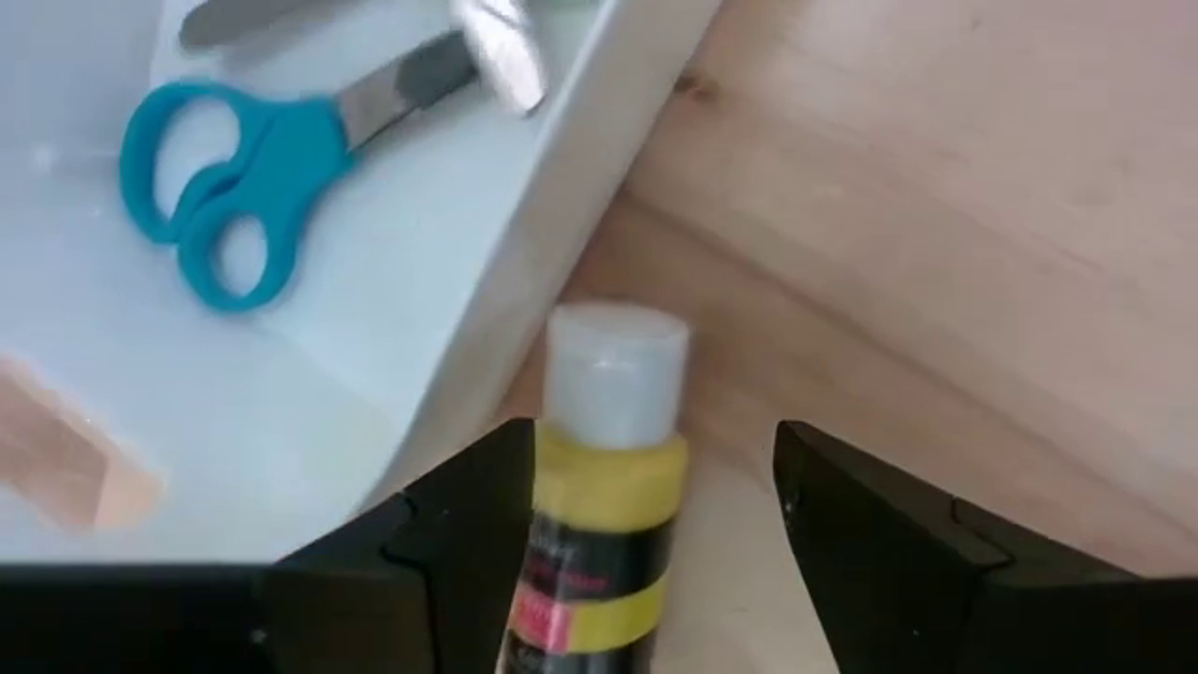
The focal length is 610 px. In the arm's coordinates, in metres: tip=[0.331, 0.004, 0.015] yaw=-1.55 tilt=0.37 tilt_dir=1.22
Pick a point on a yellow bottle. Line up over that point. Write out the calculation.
Yellow bottle: at (609, 442)
Where the gripper would land: (663, 437)
Offset right in the picture ≈ -0.008 m
Offset up in the picture ≈ 0.000 m
Picture right, in the arm's axes = (cos(yaw), sin(yaw)) = (cos(-1.55), sin(-1.55)) = (0.021, -1.000)
Picture up, in the arm's axes = (-sin(yaw), cos(yaw)) = (1.000, 0.021)
Move = offset right × picture right + offset up × picture up = -0.008 × (0.021, -1.000) + 0.000 × (1.000, 0.021) = (0.000, 0.008) m
New position = tip + move = (0.331, 0.004) + (0.000, 0.008) = (0.331, 0.012) m
Length of the move = √(0.000² + 0.008²) = 0.008 m
Lined up before the move (within 0.02 m)? 0.008 < 0.02, so yes
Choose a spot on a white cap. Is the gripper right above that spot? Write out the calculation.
White cap: at (618, 343)
Where the gripper would land: (663, 437)
Offset right in the picture ≈ -0.007 m
Offset up in the picture ≈ 0.019 m
Picture right, in the arm's axes = (cos(yaw), sin(yaw)) = (cos(-1.55), sin(-1.55)) = (0.021, -1.000)
Picture up, in the arm's axes = (-sin(yaw), cos(yaw)) = (1.000, 0.021)
Move = offset right × picture right + offset up × picture up = -0.007 × (0.021, -1.000) + 0.019 × (1.000, 0.021) = (0.019, 0.007) m
New position = tip + move = (0.331, 0.004) + (0.019, 0.007) = (0.350, 0.011) m
Length of the move = √(0.019² + 0.007²) = 0.02025 m
Lined up (within 0.02 m)? 0.02025 ≥ 0.02, so no
